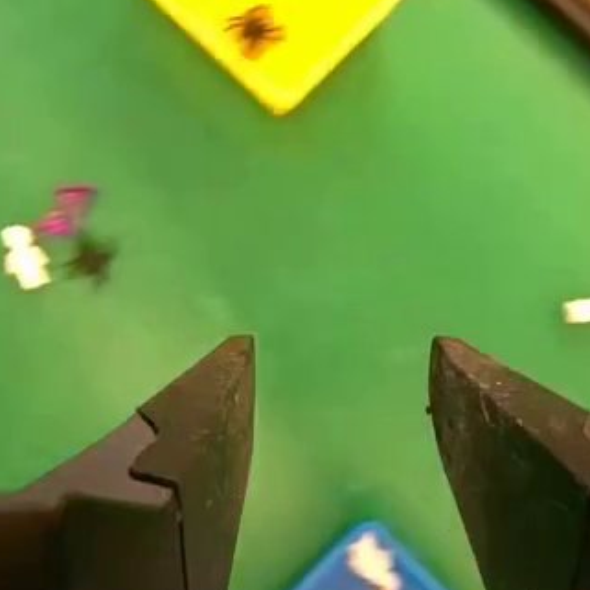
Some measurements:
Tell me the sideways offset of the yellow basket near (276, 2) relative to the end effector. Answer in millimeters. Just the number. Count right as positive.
-25
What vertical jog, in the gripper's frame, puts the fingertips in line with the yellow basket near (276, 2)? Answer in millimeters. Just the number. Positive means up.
79
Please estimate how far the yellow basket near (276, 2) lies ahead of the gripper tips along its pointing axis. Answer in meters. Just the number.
0.286
